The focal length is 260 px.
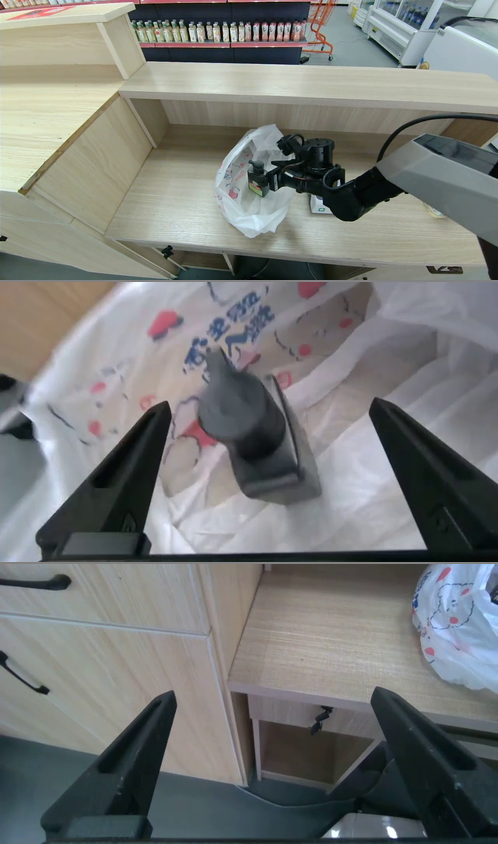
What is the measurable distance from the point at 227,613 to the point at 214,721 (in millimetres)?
240

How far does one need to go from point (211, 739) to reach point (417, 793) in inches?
21.98

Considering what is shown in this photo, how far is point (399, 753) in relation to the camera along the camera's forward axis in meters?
0.10

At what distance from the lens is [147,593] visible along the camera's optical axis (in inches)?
11.41

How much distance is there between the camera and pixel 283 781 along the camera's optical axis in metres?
1.05

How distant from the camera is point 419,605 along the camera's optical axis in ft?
1.43

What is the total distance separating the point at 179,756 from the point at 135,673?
43.1cm

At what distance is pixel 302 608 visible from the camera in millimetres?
517

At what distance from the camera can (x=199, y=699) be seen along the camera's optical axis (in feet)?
1.55

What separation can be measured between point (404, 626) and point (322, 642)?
169 mm

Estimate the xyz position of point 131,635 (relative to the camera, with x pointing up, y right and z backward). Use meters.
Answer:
(0.102, -0.161, -0.356)

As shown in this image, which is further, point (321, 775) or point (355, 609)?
point (321, 775)

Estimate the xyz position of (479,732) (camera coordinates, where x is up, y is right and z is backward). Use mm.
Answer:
(-44, 430, -462)

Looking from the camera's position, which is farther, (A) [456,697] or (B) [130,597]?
(A) [456,697]

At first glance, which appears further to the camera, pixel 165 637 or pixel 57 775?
pixel 57 775

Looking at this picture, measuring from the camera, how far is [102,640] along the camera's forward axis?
377 mm

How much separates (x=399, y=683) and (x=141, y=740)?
0.43 metres

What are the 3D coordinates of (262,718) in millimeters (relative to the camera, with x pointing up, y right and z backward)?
(-23, 35, -546)

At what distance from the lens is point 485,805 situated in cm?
6.8

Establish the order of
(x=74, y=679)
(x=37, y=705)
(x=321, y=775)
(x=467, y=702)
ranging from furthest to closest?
(x=321, y=775)
(x=37, y=705)
(x=74, y=679)
(x=467, y=702)

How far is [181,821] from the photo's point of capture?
99.7cm

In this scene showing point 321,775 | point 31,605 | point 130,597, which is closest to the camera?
point 130,597

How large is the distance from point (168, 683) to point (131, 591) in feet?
0.58
